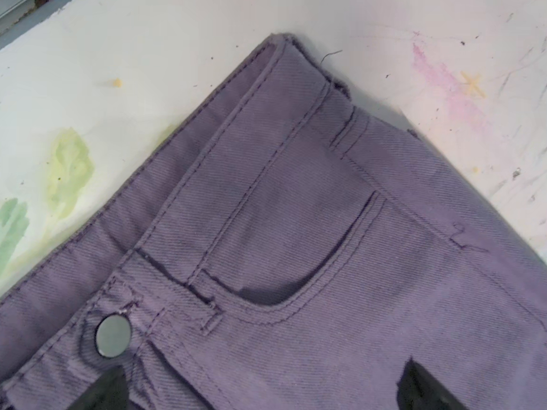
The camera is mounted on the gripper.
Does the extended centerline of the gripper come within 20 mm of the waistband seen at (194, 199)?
No.
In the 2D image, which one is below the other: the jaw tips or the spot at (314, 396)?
The spot at (314, 396).
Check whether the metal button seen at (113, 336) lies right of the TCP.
No.
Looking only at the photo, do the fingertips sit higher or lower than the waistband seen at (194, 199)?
Lower.
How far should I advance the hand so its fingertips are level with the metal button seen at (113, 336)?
6 cm.
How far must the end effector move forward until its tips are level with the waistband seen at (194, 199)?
10 cm.
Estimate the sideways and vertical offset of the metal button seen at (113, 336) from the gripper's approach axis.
8 cm left / 5 cm down.
